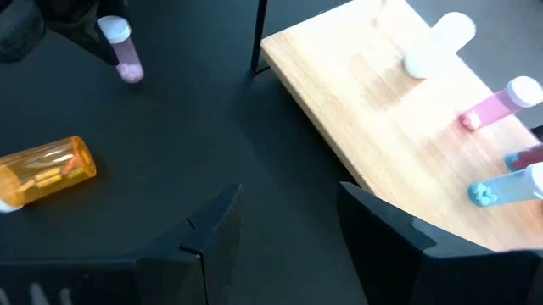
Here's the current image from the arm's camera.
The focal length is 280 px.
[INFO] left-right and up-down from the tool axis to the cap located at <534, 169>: 18.5 cm right / 2.9 cm down
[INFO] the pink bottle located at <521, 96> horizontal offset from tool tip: 19.7 cm right
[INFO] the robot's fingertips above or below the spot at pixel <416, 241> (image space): above
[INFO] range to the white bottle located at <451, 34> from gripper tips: 23.8 cm
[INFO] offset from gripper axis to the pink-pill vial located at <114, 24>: 14.3 cm left / 7.4 cm up
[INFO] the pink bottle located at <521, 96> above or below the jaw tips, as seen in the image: above
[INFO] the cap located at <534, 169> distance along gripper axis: 8.9 cm
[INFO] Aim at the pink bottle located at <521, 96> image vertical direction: up
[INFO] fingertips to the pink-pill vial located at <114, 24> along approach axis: 15.9 cm
